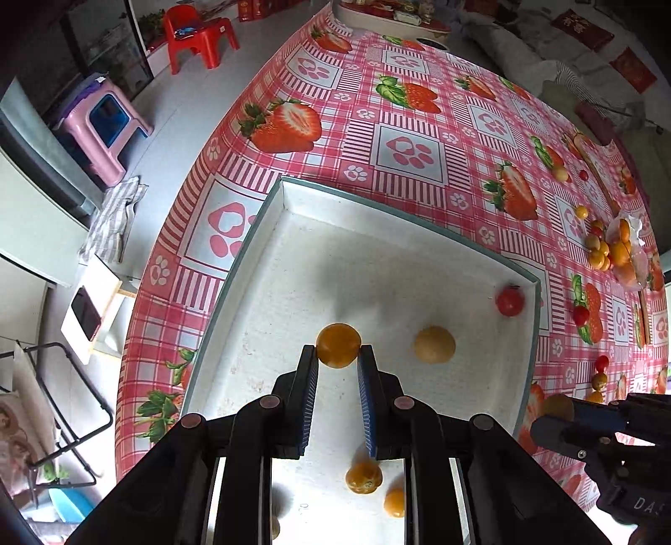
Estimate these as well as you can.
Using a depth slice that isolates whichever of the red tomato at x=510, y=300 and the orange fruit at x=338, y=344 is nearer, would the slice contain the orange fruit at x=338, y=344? Yes
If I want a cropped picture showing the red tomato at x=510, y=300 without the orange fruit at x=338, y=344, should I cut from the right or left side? Left
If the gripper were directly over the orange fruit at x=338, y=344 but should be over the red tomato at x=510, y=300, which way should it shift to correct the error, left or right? Right
